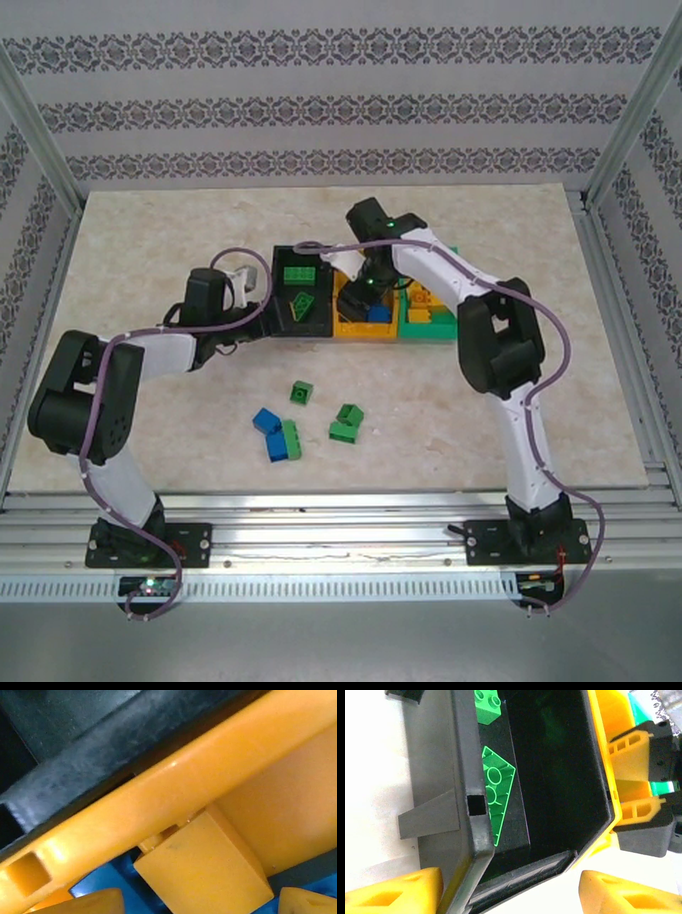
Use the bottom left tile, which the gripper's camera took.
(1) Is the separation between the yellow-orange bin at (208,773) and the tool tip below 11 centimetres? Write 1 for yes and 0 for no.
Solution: 1
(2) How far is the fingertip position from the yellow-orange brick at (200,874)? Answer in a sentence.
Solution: From the end effector fingertips to the yellow-orange brick at (200,874) it is 0.4 inches.
